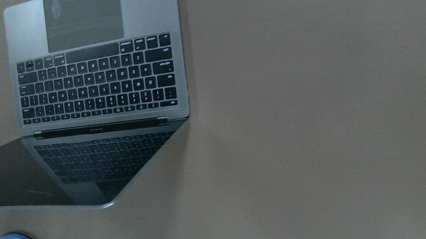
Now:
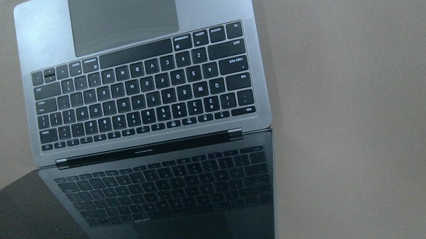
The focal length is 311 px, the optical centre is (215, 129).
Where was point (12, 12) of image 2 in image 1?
[2, 13]
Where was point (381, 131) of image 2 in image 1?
[266, 124]
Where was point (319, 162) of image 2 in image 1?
[221, 146]
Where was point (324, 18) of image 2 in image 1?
[231, 34]
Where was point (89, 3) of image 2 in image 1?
[60, 10]
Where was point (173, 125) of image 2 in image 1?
[118, 110]
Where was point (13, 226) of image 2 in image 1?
out of view
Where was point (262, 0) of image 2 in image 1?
[187, 16]
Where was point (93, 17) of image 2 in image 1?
[62, 21]
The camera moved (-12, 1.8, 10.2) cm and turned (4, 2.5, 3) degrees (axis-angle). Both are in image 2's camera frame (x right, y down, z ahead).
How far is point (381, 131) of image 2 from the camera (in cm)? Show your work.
Same point in image 1: (266, 124)
Lens distortion: small
With the camera's turn undone = (266, 124) rotated by (-4, -2.5, -3) degrees = (252, 143)
Disparity in x = 252 − 381 = -129 px
Pixels from centre = 252 − 215 = 37 px
Depth = (focal length × move right − pixels from centre × move ahead) / disparity = (311 × (-12) − 37 × 10.2) / (-129) = (-3732 − 377.4) / (-129) = -4109.4 / (-129) = 31.9 cm
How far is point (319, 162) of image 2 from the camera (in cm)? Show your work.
Same point in image 1: (221, 146)
Lens distortion: small
With the camera's turn undone = (221, 146) rotated by (-4, -2.5, -3) degrees = (209, 168)
Disparity in x = 209 − 319 = -110 px
Pixels from centre = 209 − 215 = -6 px
Depth = (focal length × move right − pixels from centre × move ahead) / disparity = (311 × (-12) − (-6) × 10.2) / (-110) = (-3732 − (-61.2)) / (-110) = -3670.8 / (-110) = 33.4 cm
